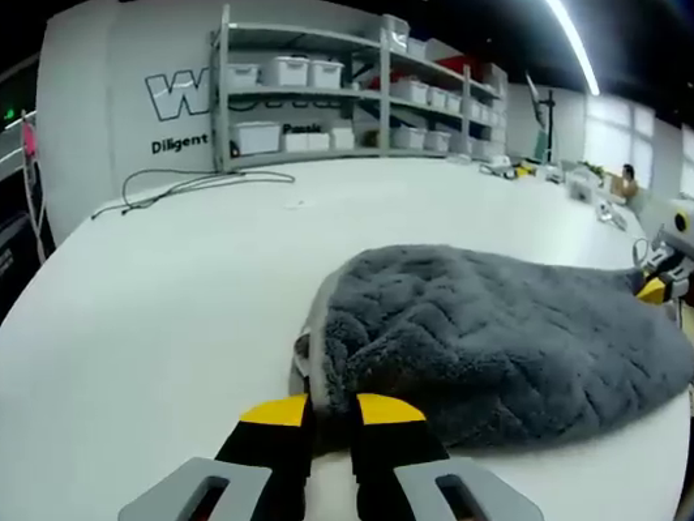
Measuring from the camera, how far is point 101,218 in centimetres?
47.6

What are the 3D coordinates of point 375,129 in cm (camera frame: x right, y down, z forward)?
(34.4, -152.8, 299.0)

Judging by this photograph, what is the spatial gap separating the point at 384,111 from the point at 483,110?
7.140 feet

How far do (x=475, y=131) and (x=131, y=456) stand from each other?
4.928 metres

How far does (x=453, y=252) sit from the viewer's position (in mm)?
194

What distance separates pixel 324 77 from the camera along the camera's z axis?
1.938 m

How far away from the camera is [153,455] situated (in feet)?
0.273

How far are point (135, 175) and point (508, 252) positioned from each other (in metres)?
2.683

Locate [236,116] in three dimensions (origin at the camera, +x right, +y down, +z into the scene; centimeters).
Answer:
(-100.2, -135.6, 219.3)

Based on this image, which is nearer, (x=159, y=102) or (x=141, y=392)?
(x=141, y=392)

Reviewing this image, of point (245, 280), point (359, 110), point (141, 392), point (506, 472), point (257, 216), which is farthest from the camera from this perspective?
point (359, 110)

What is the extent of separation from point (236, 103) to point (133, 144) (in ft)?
3.377

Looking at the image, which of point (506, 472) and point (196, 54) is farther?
point (196, 54)

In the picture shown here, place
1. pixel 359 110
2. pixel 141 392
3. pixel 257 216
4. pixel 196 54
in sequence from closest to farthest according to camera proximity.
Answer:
pixel 141 392 < pixel 257 216 < pixel 196 54 < pixel 359 110

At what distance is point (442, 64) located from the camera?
10.664ft

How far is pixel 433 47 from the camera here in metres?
3.087

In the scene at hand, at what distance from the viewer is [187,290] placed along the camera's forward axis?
21.7 cm

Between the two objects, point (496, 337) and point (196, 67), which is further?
point (196, 67)

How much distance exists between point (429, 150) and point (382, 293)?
337.6cm

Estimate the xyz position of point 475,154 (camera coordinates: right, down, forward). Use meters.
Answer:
(2.025, -1.662, 3.794)

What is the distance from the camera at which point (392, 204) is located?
1.558ft

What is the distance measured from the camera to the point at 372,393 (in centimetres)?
11.0

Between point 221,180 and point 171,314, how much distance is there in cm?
67.9
